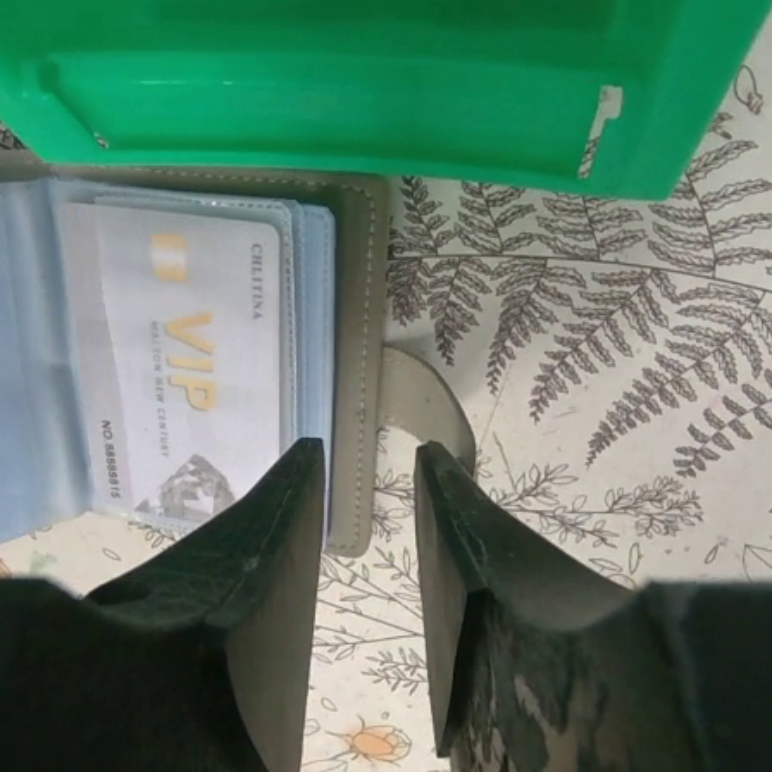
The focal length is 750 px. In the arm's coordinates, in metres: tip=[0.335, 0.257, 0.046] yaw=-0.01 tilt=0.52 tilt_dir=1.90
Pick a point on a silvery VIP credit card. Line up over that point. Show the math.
Silvery VIP credit card: at (174, 285)
Going straight down, the gripper lands at: (401, 378)
Error right in the picture: about -0.051 m
Error up in the picture: about 0.025 m
Picture right, in the arm's axes = (cos(yaw), sin(yaw)) = (cos(-0.01), sin(-0.01)) = (1.000, -0.010)
Picture up, in the arm's axes = (-sin(yaw), cos(yaw)) = (0.010, 1.000)
Move = error right * picture right + error up * picture up = -0.051 * (1.000, -0.010) + 0.025 * (0.010, 1.000) = (-0.051, 0.026) m
Goal = tip + move = (0.335, 0.257) + (-0.051, 0.026) = (0.284, 0.283) m
Distance to move = sqrt((-0.051)^2 + 0.026^2) = 0.057 m
Lined up to begin with (within 0.02 m)? 0.057 >= 0.02, so no
